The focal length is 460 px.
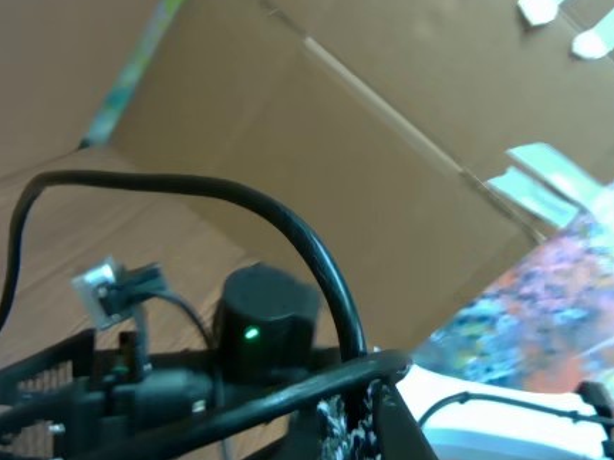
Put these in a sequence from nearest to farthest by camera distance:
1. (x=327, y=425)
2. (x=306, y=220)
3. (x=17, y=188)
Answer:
(x=327, y=425)
(x=17, y=188)
(x=306, y=220)

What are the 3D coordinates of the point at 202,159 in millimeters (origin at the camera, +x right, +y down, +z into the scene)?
(-212, -145, 987)

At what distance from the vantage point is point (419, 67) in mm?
807

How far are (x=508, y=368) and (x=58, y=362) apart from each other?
96.7 cm

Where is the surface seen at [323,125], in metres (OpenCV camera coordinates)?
(0.034, -0.201, 0.893)

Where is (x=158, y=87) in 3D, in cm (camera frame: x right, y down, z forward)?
(-28.8, -28.1, 94.6)

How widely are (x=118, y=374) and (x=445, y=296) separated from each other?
80.4cm

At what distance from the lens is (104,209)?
2.930 ft

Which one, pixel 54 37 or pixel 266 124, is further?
pixel 266 124

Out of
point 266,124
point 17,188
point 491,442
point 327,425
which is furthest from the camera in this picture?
point 266,124

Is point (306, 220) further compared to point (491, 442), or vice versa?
point (306, 220)

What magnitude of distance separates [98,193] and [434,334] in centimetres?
75.7

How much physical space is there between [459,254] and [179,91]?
0.65m

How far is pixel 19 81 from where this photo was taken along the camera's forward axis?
675 millimetres

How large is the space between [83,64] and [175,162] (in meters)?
0.27

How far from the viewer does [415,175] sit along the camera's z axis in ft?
2.93

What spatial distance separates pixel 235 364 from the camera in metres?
0.33

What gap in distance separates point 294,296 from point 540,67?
68.3 centimetres

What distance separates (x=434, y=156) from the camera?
0.87m

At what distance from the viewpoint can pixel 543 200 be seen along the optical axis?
85.5 cm

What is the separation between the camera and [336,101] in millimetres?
869

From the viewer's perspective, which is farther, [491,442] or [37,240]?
[37,240]

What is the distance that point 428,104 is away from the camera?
32.65 inches
